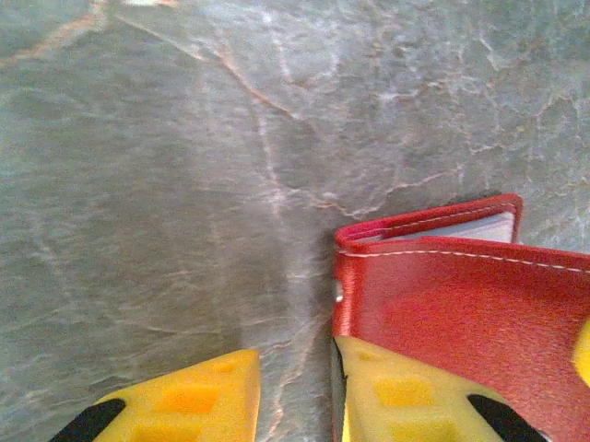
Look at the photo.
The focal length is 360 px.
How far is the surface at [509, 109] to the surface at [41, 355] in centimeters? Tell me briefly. Straight line: 14.6 cm.
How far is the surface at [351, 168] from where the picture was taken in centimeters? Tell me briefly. Roughly 9.7 cm from the viewpoint.
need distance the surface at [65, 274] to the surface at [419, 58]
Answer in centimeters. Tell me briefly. About 10.0 cm.
